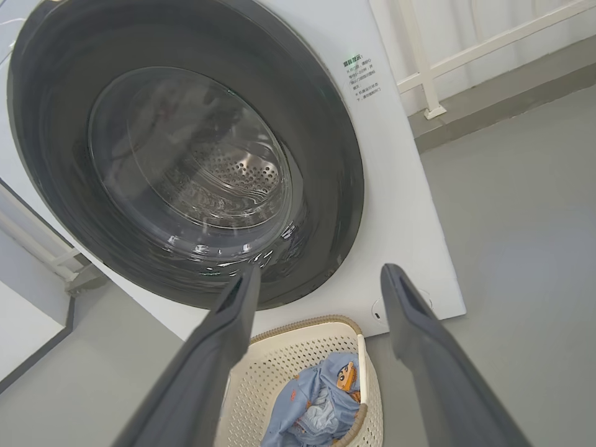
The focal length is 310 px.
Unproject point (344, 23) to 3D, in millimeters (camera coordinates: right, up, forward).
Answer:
(48, 208, 311)

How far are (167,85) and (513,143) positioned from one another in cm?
95.9

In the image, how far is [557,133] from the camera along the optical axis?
2.694 ft

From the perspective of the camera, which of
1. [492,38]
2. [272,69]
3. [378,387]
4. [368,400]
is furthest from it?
[492,38]

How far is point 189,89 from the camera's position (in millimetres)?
390

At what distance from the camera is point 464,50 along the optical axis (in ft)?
3.334

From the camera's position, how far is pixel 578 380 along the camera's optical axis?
15.64 inches

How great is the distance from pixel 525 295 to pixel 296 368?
454 millimetres

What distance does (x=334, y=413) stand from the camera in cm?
44.5

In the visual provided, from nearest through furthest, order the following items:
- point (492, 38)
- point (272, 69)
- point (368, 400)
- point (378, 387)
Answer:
1. point (272, 69)
2. point (368, 400)
3. point (378, 387)
4. point (492, 38)

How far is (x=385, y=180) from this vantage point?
1.328 feet

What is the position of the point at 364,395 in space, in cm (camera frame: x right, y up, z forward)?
(8.6, -22.5, 39.2)

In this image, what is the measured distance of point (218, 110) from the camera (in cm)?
41.2

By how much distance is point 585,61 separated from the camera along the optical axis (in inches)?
35.82

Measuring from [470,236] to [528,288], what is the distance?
185 millimetres

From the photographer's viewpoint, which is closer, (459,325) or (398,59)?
(459,325)

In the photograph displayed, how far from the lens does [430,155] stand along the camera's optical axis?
1.062m

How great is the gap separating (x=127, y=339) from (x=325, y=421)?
36.40 inches

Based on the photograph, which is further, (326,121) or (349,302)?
(349,302)

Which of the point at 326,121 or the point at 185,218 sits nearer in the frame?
the point at 326,121

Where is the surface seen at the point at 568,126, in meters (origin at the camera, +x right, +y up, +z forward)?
(0.775, 0.279, 0.819)

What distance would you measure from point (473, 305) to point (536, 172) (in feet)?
1.433

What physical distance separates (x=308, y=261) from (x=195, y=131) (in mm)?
247
